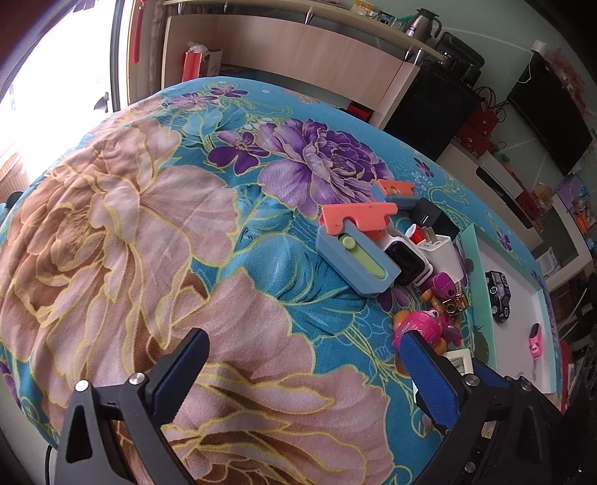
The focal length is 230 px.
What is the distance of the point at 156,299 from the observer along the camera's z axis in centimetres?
12.6

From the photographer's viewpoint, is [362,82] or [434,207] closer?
[434,207]

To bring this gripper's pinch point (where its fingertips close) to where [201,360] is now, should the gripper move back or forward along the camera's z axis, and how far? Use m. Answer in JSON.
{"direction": "back", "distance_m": 0.033}

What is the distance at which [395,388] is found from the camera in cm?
14.1

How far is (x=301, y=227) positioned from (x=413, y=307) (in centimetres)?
12.1

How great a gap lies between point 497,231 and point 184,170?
552 millimetres

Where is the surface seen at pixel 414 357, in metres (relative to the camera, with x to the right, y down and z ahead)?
(0.052, 0.044, 0.092)

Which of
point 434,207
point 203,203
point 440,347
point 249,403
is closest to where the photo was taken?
point 249,403

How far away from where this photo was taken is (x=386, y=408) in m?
0.13

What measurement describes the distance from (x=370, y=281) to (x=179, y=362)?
133 millimetres

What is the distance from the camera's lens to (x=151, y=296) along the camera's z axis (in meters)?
0.12

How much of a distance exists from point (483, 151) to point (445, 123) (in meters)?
0.46

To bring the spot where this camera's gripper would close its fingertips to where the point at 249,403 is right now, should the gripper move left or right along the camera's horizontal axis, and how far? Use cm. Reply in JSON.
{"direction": "left", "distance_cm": 3.1}

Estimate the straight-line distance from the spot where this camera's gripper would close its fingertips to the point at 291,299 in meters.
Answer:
0.03

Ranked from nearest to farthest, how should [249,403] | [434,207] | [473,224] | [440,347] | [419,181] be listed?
1. [249,403]
2. [440,347]
3. [434,207]
4. [473,224]
5. [419,181]

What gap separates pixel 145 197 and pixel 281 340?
6.21 inches

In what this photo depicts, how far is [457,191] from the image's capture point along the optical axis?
0.35 meters

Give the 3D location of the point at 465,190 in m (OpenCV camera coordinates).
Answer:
(0.339, -0.152, 0.374)

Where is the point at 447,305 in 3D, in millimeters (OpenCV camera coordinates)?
(119, 35, 159)

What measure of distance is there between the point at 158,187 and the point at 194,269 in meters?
0.09

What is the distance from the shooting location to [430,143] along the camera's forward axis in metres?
1.03

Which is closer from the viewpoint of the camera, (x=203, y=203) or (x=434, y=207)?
(x=203, y=203)

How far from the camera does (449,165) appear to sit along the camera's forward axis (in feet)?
3.62

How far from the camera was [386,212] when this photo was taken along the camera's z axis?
0.18 metres

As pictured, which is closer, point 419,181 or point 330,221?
point 330,221

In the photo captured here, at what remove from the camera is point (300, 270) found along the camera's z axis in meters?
0.17

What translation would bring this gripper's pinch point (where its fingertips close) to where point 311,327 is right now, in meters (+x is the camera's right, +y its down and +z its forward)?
(0.006, 0.008, 0.018)
